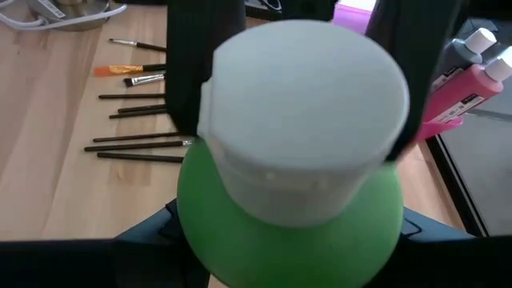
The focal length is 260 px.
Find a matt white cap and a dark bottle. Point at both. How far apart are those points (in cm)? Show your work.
Matt white cap: at (481, 40), depth ~ 34.5 cm
Dark bottle: at (461, 55), depth ~ 35.9 cm
Gap across the image ~ 2.2 cm
Depth gap = 35.9 - 34.5 = 1.4 cm
Distance = sqrt(gap across the image**2 + depth gap**2) = sqrt(2.2**2 + 1.4**2) = 2.6 cm
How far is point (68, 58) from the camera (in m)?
0.33
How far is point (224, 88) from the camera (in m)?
0.05
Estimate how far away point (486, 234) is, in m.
0.37
